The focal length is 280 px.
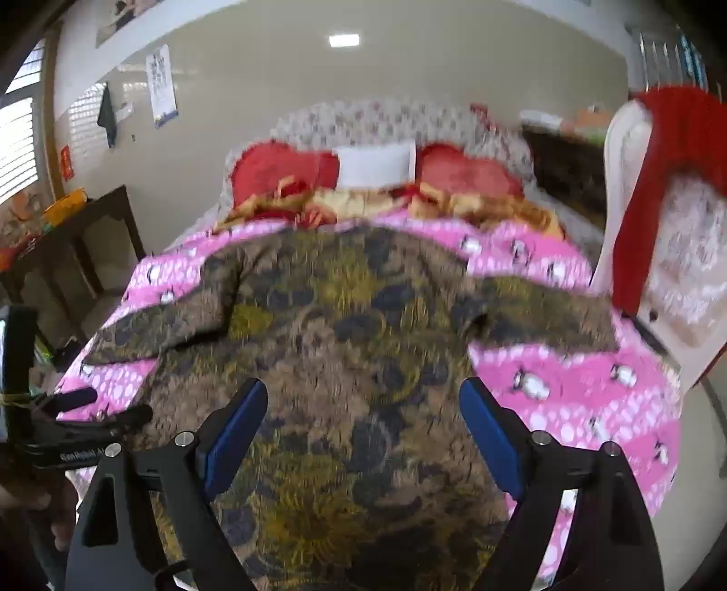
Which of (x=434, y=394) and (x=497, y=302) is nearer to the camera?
(x=434, y=394)

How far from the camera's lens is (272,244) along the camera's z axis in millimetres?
469

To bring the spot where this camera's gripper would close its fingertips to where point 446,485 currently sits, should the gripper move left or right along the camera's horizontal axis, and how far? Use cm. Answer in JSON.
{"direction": "right", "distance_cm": 7.0}

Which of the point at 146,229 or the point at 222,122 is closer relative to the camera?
the point at 222,122

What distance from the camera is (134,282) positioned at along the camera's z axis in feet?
1.512

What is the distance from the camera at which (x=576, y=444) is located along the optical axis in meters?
0.223

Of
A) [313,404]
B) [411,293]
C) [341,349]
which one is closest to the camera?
[313,404]

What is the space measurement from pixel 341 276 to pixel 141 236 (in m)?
1.938

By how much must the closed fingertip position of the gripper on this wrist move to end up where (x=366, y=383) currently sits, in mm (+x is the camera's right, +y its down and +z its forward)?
(2, 48, 167)

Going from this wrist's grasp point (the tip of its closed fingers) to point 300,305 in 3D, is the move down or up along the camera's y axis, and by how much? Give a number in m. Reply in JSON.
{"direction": "up", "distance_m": 0.037}

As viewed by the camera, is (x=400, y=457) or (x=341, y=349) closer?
(x=400, y=457)

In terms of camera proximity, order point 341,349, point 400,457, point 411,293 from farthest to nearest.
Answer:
point 411,293 > point 341,349 > point 400,457

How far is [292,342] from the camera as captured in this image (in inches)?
13.62

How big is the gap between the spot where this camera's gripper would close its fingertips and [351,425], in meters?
0.152

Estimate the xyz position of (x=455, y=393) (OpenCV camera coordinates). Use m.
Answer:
(0.098, 0.094, 0.278)

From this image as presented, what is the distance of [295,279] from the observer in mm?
430

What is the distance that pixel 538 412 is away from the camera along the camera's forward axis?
25.9 cm

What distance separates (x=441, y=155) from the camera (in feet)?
3.119

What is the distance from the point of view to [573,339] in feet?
1.101

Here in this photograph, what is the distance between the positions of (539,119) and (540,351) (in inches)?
57.83

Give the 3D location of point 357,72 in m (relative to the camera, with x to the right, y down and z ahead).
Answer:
(-0.032, -1.051, 0.934)

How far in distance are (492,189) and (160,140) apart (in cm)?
177.3

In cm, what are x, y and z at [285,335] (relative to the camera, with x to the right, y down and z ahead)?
(-10.4, 3.9, 35.7)

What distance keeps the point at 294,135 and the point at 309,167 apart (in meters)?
0.245

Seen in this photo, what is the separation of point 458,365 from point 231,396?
264 millimetres

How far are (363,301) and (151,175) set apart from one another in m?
1.776

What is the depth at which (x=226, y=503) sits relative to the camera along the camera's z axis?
184 mm
